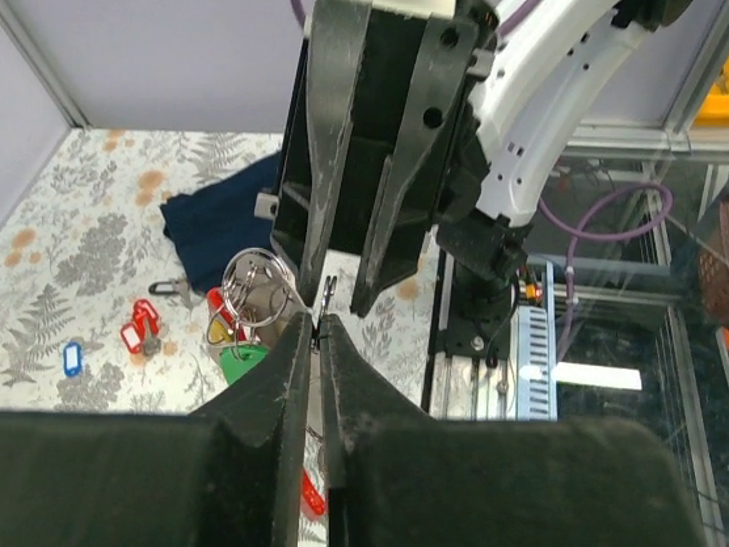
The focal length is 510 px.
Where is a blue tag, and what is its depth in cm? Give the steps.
Position in the image: (72, 354)
Edge pixels: (72, 341), (72, 375)
Apparent size = 375 − 341 = 34 px
Actual size ≈ 4.6 cm
Distance = focal length × actual size / apparent size = 510 × 4.6 / 34 = 69.0 cm
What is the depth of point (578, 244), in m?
0.644
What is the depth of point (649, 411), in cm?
51.6
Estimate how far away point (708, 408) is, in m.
0.507
